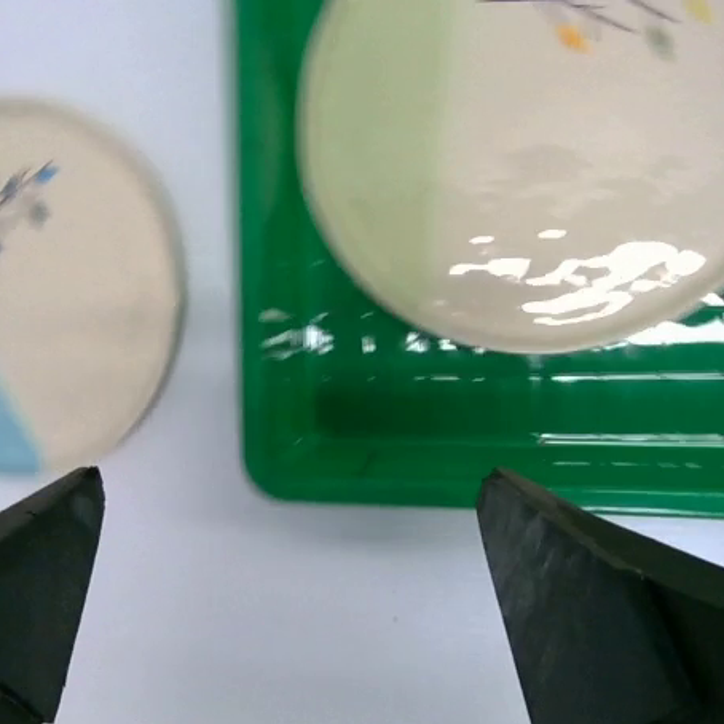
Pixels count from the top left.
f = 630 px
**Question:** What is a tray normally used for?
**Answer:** Holding or carrying things

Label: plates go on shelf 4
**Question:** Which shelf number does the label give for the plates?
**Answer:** The label says the plates go on shelf 4.

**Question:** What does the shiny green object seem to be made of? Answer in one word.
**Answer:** Plastic

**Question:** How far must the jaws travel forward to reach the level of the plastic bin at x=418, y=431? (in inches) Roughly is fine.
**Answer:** ~4 inches.

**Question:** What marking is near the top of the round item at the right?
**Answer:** A branch or flower design

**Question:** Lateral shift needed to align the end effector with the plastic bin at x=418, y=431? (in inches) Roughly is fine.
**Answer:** Right by 2 inches.

